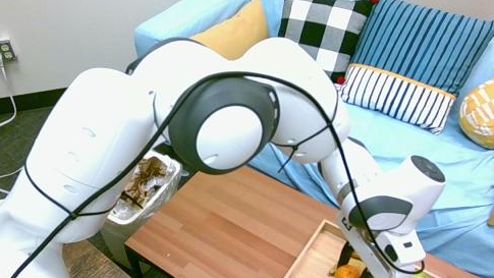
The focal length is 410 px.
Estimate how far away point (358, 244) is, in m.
0.884
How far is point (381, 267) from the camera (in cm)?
82.8
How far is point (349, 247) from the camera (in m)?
0.920
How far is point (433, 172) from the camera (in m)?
0.705
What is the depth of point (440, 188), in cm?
71.0
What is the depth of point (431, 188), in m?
0.700
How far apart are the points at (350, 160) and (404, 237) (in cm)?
18.9
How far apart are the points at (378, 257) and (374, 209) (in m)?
0.190
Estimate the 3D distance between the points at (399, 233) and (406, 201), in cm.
10.0
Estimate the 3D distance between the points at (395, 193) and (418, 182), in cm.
4.3
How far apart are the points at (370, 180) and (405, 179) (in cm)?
5.8
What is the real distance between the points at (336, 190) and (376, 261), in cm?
19.9
